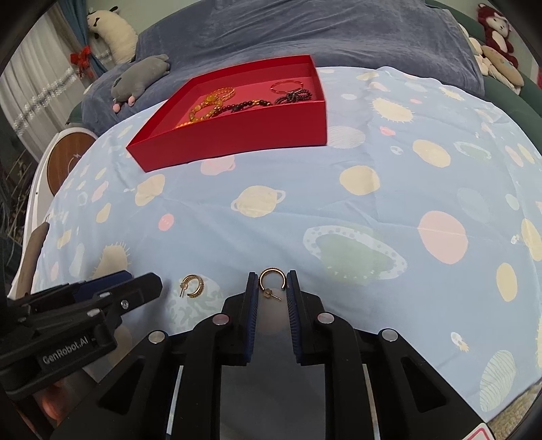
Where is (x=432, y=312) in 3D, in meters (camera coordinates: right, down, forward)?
(0.102, 0.054, 0.097)

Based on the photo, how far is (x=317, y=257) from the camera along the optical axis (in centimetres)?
13.6

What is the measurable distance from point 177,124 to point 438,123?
1.337 ft

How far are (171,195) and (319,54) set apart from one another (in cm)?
83.2

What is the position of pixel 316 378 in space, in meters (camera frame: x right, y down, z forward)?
(0.025, 0.086, 0.096)

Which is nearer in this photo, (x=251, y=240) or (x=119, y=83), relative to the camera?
(x=251, y=240)

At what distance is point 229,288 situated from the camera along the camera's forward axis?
137 mm

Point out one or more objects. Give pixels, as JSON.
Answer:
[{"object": "plain gold hoop earring", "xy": [271, 283]}]

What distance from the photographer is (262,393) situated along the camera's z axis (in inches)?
3.78

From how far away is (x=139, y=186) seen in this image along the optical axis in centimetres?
23.1

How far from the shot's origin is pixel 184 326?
0.13 meters

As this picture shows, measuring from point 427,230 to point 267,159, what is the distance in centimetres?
15.7

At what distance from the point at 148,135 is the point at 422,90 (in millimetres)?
469

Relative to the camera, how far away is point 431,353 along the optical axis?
0.273ft

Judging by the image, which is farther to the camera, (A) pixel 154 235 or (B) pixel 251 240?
(A) pixel 154 235

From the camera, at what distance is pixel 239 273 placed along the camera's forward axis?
0.14 meters

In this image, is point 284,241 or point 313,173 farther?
point 313,173

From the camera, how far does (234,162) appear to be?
0.21 meters
